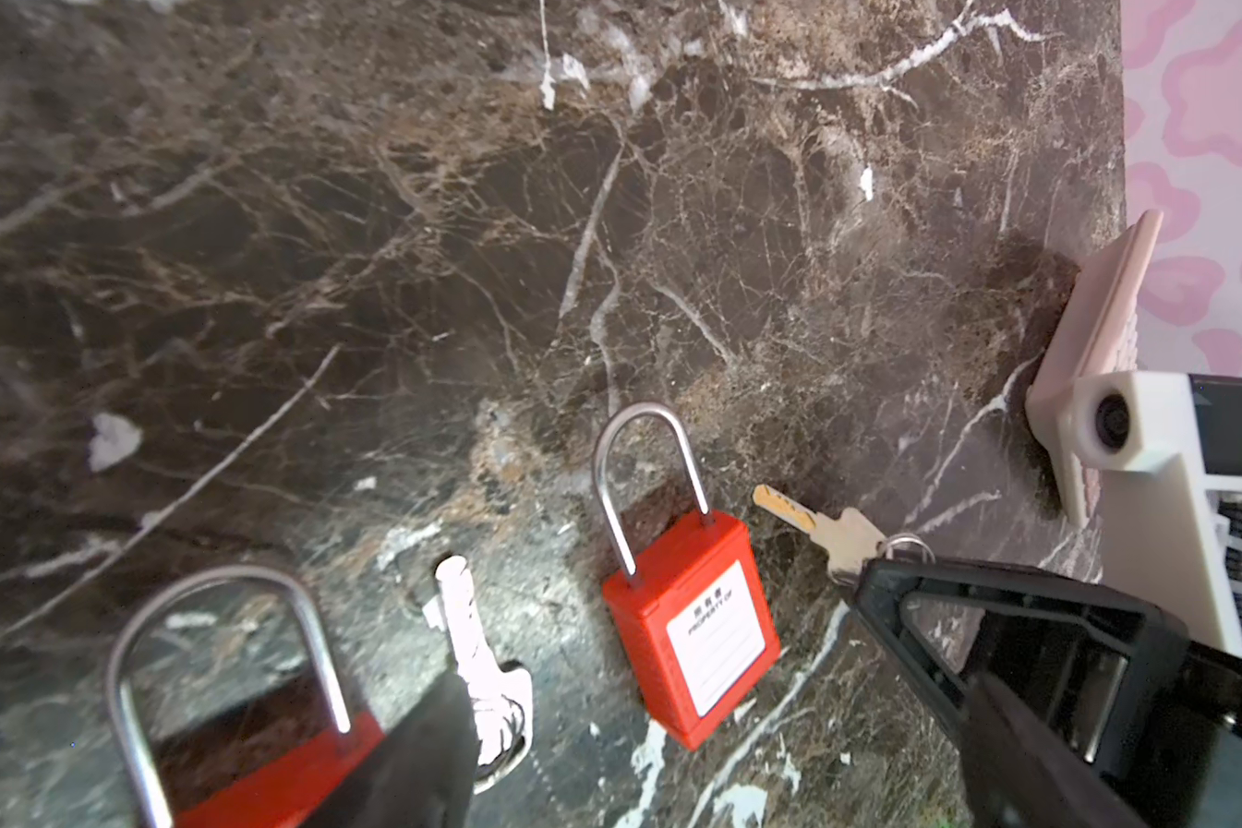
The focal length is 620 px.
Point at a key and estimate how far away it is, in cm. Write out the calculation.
Location: (499, 686)
Edges: (451, 556), (512, 768)
Size in pixels = √((512 - 451)² + (768 - 556)²) = 221 px
True size ≈ 5.5 cm
Distance = focal length · true size / size in pixels = 620 · 5.5 / 221 = 15.4 cm
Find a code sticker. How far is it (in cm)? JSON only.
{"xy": [714, 631], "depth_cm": 17.1}
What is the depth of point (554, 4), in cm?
14.9
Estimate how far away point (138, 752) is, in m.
0.100
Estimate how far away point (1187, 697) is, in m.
0.167
